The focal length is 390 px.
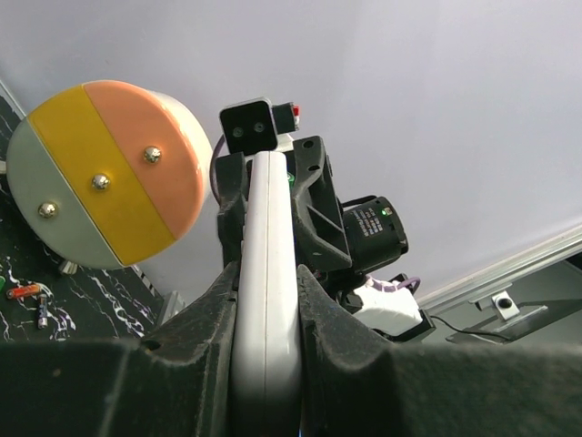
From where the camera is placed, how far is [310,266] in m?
0.227

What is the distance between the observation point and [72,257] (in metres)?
0.503

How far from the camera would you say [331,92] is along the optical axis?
71.0 centimetres

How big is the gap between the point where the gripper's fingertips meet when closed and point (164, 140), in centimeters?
37.7

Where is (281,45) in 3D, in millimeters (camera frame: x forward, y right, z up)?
(673, -17, 295)

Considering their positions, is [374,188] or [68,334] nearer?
[68,334]

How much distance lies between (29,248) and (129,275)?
0.224 metres

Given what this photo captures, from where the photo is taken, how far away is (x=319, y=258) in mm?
223

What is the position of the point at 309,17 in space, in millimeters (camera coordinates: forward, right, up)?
(659, 31, 335)

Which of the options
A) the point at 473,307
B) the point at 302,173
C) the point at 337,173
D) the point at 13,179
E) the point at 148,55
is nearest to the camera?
the point at 302,173

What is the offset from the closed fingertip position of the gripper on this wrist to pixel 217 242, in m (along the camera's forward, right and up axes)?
(0.663, -0.144, -0.031)

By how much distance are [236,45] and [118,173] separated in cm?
32.8

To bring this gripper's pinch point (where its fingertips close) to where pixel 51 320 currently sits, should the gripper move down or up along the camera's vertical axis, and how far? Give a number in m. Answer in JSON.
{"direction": "down", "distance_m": 0.108}

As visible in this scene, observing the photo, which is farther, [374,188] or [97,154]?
[374,188]

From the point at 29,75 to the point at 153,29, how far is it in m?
0.231

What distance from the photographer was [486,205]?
0.840 m

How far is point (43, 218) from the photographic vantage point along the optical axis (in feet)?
1.591

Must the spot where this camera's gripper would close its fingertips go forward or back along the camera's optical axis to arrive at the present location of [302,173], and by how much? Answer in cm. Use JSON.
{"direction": "forward", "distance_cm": 10.2}

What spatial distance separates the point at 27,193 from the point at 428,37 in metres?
0.666

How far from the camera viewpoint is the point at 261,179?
16.0 cm

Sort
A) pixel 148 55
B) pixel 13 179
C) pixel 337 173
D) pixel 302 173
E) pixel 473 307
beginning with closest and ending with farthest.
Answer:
pixel 302 173 < pixel 13 179 < pixel 148 55 < pixel 337 173 < pixel 473 307

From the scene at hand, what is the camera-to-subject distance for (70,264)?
1.745 feet

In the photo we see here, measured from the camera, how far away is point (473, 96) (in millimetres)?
736

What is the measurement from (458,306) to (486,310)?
66 mm

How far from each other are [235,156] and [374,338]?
0.226m

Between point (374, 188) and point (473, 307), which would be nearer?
point (374, 188)

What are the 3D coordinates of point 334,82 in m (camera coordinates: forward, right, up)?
(0.703, 0.076, 0.241)
